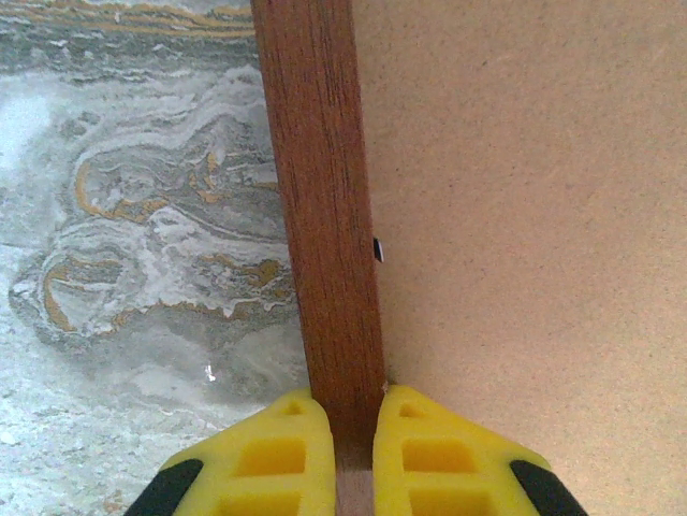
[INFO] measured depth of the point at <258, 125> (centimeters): 8.1
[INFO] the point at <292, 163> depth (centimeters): 7.2
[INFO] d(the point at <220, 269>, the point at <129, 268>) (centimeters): 1.9
